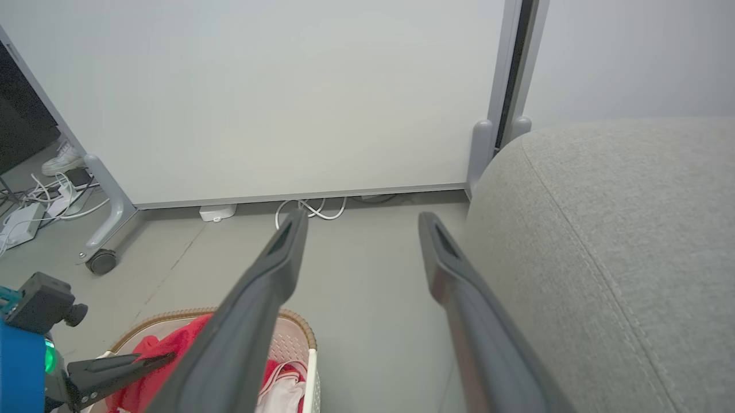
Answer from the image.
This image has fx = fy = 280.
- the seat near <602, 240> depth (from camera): 195mm
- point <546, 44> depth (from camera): 497mm
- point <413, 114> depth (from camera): 589mm
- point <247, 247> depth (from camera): 710mm
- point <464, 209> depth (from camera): 739mm
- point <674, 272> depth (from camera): 157mm
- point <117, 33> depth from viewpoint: 503mm
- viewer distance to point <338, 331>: 515mm
